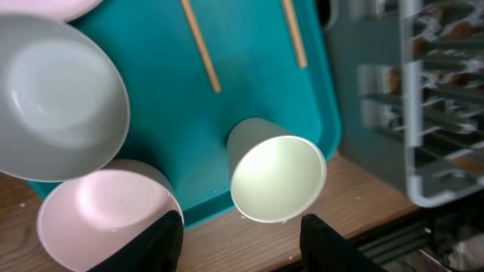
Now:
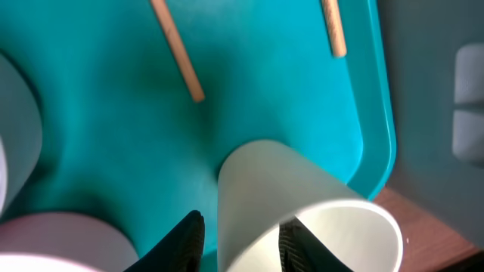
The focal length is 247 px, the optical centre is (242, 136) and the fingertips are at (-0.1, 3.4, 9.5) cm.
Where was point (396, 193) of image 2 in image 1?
[348, 160]
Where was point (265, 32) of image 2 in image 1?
[257, 53]
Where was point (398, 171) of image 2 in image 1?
[345, 142]
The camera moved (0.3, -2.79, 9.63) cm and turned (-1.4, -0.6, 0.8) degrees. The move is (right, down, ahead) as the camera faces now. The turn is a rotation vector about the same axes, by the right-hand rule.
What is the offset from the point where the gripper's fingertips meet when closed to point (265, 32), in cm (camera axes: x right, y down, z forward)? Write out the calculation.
In image 1: (257, 53)
Lens distortion: small, but the shift is too small to rely on once the turn is undone
Depth ≈ 13.9 cm
Right of the camera = (x - centre x) * depth / focal length = (265 - 242) * 13.9 / 247 = 1.3 cm
Down from the camera = (y - centre y) * depth / focal length = (32 - 136) * 13.9 / 247 = -5.9 cm
Offset = (right, down, depth) - fingertips = (1.3, -5.9, 13.9) - (-0.1, 3.4, 9.5) = (1.4, -9.3, 4.4) cm
Between the fingers? no
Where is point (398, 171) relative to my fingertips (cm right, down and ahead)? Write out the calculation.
In image 1: (345, 142)
Lens distortion: small
Corrected for the turn = (345, 142) rotated by (1.4, 0.6, -0.8) degrees = (348, 135)
Disparity in x = 348 - 398 = -50 px
Pixels from centre = 348 - 242 = 106 px
Depth = (focal length * move right - pixels from centre * move ahead) / disparity = (247 * 0.3 - 106 * 9.63) / (-50) = (74.1 - 1020.78) / (-50) = -946.68 / (-50) = 18.9 cm
Right of the camera ≈ 12.1 cm
Down from the camera ≈ 2.7 cm
Offset = (right, down, depth) - fingertips = (12.1, 2.7, 18.9) - (-0.1, 3.4, 9.5) = (12.2, -0.7, 9.4) cm
Between the fingers? no
